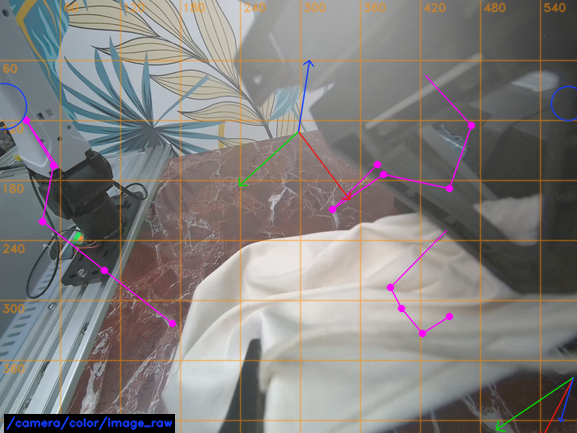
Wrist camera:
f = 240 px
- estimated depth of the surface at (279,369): 8 centimeters
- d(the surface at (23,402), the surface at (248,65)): 40 centimeters
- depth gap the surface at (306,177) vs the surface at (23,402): 24 centimeters
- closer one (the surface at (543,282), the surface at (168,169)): The surface at (543,282)
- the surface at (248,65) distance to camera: 6 centimeters
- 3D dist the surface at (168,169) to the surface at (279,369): 57 centimeters
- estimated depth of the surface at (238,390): 7 centimeters
